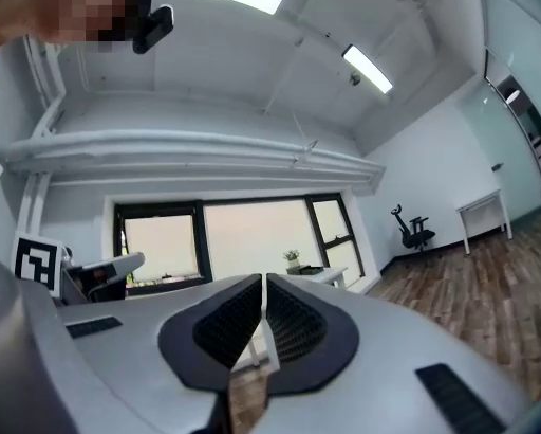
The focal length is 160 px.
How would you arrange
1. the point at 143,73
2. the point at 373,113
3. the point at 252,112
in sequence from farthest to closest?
the point at 373,113 → the point at 252,112 → the point at 143,73

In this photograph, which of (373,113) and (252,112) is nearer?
(252,112)

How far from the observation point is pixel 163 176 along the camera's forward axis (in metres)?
1.35

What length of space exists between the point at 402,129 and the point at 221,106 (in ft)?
11.49

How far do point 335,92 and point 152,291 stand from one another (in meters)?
3.94

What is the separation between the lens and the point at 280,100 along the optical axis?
220.3cm

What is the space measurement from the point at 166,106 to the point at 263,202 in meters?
1.82

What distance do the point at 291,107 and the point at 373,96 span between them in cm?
185.5

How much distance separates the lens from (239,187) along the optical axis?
1.74 m

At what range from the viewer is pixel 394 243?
3038 millimetres

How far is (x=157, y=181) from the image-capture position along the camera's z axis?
132.5cm

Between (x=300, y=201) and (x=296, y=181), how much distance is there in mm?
477

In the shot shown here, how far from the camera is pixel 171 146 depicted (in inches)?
40.75

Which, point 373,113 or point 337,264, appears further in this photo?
point 373,113

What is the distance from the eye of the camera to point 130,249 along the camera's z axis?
133.1cm

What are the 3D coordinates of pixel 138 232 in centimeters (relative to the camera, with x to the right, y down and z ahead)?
(-139.4, 20.1, 140.7)

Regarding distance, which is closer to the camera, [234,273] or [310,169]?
[234,273]

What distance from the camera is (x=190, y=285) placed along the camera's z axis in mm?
1476

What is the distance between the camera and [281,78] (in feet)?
5.55

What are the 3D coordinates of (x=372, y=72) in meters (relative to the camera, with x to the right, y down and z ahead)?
(1.401, -1.850, 1.414)

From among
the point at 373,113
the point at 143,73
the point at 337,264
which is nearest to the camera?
the point at 143,73

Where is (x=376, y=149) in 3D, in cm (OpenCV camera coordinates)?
(244.5, -145.9, 308.0)

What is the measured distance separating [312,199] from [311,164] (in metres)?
0.75
